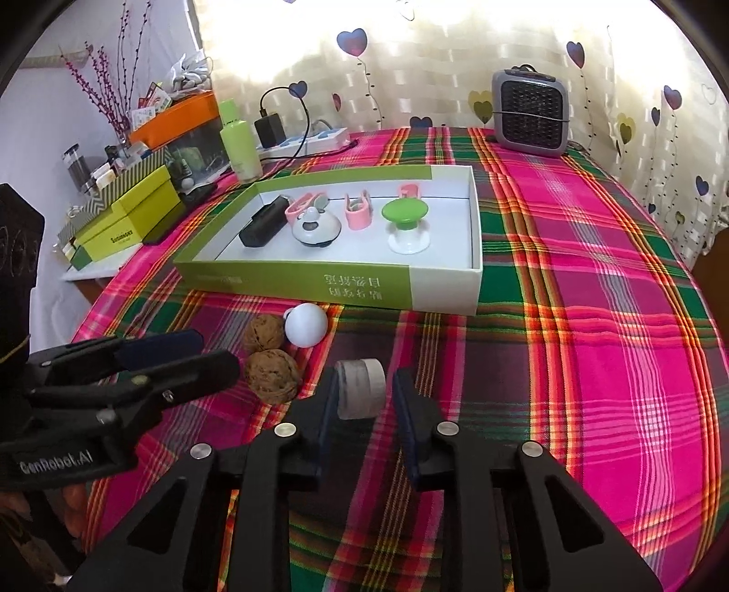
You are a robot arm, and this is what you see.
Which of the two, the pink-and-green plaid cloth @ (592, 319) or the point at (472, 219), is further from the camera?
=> point at (472, 219)
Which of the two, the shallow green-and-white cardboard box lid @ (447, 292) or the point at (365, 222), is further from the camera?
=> point at (365, 222)
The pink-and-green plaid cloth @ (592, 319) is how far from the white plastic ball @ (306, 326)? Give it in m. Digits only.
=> 0.175
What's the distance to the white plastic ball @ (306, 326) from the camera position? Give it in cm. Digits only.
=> 15.0
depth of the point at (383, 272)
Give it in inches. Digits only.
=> 5.8
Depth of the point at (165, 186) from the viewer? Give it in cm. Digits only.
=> 42.9
